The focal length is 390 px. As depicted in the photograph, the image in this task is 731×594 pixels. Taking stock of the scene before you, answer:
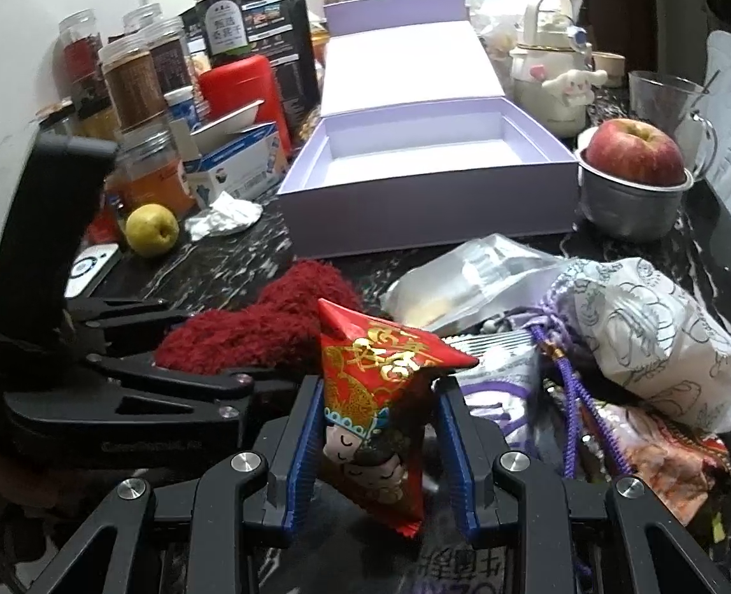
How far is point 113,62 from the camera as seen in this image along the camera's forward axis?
0.960ft

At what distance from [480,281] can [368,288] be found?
111 mm

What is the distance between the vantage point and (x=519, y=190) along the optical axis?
253 millimetres

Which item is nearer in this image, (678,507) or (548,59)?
(678,507)

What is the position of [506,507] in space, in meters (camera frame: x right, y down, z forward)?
(0.028, 0.043, 0.068)

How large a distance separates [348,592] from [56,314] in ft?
0.47

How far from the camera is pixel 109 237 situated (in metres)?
0.38

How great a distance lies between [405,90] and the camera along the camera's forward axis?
42.7cm

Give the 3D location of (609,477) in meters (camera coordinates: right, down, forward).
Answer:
(0.074, 0.057, 0.095)

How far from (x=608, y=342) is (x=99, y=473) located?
0.859 ft

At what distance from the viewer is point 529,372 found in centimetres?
13.8

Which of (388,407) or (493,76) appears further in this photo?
(493,76)

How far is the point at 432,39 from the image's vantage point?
47.4cm

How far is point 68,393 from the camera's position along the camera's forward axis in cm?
9.7

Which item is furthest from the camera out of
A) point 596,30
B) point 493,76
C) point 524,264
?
point 596,30

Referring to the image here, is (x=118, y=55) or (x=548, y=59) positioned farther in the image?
(x=548, y=59)

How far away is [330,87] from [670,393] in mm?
491

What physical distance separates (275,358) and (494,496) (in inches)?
4.44

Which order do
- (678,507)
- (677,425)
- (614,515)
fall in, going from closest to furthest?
(614,515) < (678,507) < (677,425)

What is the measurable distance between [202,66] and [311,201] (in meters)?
0.37

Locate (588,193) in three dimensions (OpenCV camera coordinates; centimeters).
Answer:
(16.2, -7.4, 24.5)

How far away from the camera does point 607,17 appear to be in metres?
2.35

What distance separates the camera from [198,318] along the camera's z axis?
0.603 ft
